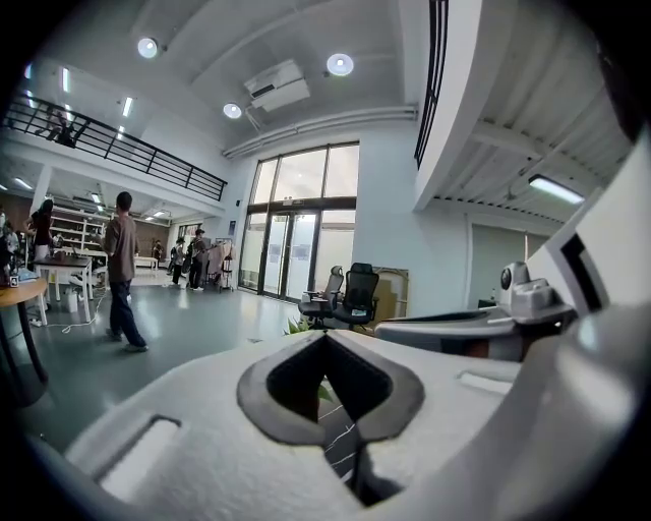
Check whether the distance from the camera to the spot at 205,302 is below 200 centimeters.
No.
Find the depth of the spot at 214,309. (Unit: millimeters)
~2696 millimeters.
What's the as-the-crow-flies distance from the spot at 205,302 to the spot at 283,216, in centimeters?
~298.4 centimeters.
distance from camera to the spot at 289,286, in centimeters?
~399.8 centimeters.
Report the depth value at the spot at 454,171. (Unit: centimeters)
~171.3 centimeters.
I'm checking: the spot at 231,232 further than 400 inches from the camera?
No.
